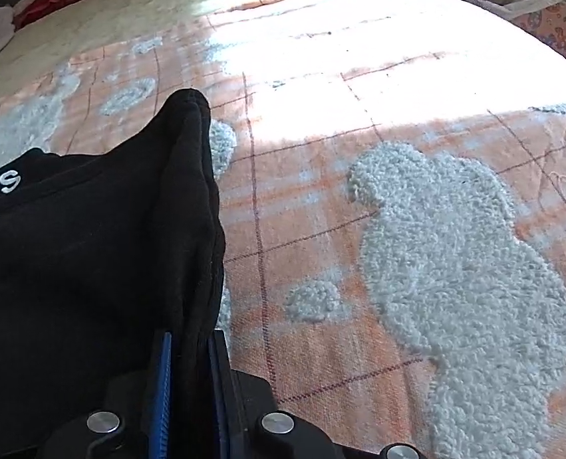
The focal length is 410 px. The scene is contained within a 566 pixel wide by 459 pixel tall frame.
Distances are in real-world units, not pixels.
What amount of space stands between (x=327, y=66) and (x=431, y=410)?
273 millimetres

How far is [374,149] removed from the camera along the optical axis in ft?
0.756

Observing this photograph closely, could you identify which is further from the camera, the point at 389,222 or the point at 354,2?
the point at 354,2

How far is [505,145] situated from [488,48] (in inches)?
5.97

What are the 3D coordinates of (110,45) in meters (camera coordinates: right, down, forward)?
(-0.247, -0.283, 0.532)

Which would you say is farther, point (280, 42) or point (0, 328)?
point (280, 42)

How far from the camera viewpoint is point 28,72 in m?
0.594

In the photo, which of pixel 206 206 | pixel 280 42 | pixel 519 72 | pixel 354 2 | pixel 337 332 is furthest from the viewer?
pixel 354 2

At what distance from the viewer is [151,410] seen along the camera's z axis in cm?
7.7

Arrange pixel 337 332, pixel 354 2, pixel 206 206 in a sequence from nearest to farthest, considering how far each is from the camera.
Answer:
pixel 337 332, pixel 206 206, pixel 354 2

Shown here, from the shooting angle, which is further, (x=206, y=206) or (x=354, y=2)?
(x=354, y=2)

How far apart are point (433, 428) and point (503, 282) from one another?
68mm

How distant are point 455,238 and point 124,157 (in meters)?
0.186

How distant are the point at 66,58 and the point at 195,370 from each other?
2.104ft

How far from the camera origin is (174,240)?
0.152 metres

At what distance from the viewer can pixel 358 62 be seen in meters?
0.314

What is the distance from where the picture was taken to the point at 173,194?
0.173 meters

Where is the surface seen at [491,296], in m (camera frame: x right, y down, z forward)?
(0.086, 0.025, 0.149)

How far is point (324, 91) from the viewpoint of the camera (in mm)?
289

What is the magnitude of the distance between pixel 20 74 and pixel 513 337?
803mm

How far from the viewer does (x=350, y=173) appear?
21.9cm

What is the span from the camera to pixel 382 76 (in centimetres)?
29.1

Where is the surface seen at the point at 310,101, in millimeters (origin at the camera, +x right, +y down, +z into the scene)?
(22, -90, 281)
